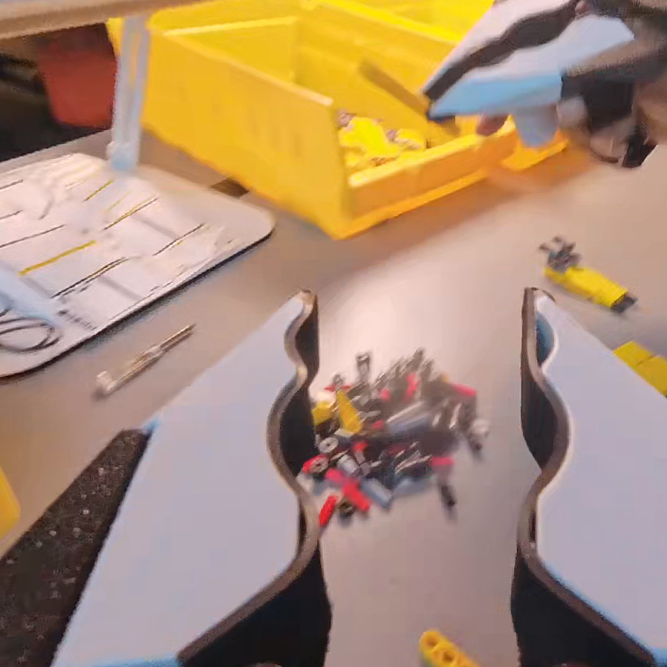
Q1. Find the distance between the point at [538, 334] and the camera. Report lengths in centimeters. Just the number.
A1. 11.7

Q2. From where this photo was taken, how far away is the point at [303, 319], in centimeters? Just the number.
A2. 12.5

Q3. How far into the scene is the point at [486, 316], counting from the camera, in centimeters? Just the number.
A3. 38.0

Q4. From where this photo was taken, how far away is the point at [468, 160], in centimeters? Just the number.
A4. 48.0

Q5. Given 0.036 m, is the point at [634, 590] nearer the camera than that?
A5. No

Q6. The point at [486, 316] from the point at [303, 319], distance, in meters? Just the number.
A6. 0.277

